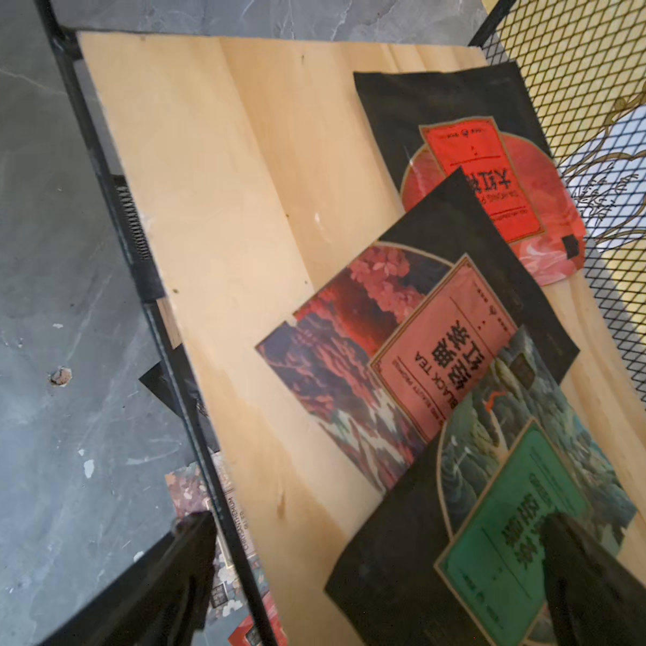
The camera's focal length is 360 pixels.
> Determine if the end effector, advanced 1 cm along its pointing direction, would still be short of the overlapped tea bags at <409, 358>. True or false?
true
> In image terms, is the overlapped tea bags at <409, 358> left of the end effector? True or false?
false
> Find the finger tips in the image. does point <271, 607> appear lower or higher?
lower
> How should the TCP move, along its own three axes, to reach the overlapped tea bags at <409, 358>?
1.0 cm right; 3.3 cm up; 2.7 cm forward
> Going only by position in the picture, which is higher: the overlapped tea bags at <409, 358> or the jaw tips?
the overlapped tea bags at <409, 358>
